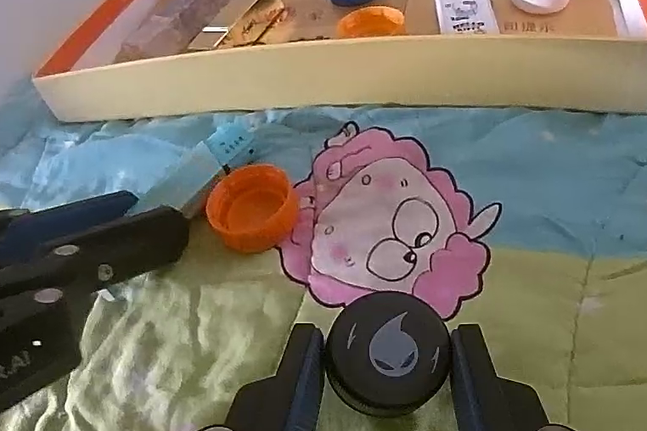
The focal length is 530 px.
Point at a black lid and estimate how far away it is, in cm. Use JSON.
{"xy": [388, 351], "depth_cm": 11.5}
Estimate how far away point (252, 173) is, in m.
0.176
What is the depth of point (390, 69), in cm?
18.8
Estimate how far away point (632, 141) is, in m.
0.173
